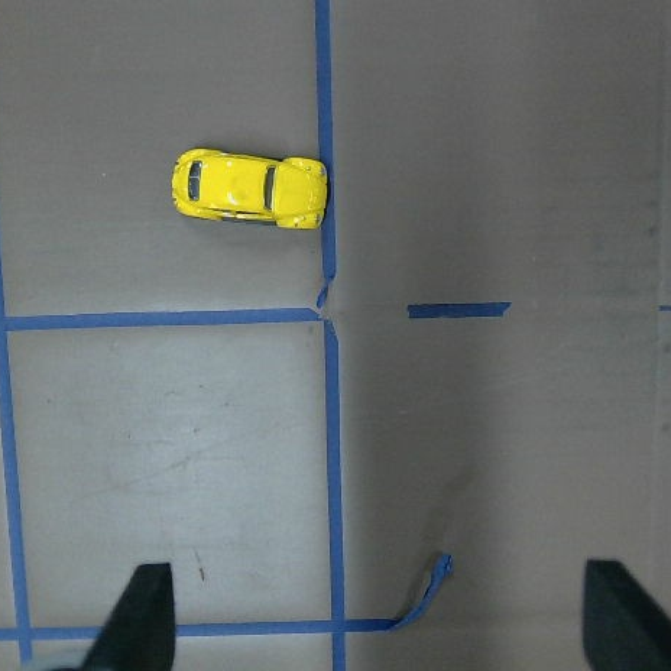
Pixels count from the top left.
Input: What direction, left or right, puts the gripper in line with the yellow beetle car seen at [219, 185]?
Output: Left.
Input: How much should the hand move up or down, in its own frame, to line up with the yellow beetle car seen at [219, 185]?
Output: Up 12.0 centimeters.
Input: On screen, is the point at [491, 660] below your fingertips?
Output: Yes.
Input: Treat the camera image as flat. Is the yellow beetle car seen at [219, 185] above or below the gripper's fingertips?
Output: Above.
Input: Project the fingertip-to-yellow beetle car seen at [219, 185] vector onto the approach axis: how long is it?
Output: 29.6 centimeters.
